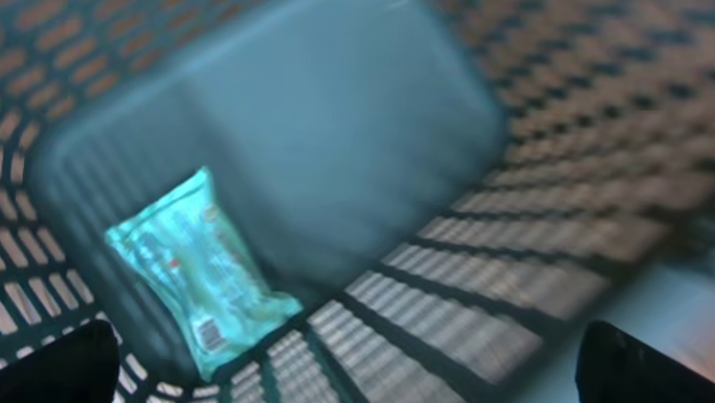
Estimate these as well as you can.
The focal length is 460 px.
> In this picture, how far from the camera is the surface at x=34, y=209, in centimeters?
about 31.3 cm
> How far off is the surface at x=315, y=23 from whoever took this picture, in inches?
about 15.3 in
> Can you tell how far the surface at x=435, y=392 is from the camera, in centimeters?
about 17.5 cm
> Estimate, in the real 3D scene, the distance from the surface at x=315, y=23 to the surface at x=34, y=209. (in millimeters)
about 260 mm
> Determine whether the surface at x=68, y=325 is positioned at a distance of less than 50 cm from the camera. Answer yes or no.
yes
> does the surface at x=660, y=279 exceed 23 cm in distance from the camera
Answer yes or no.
no
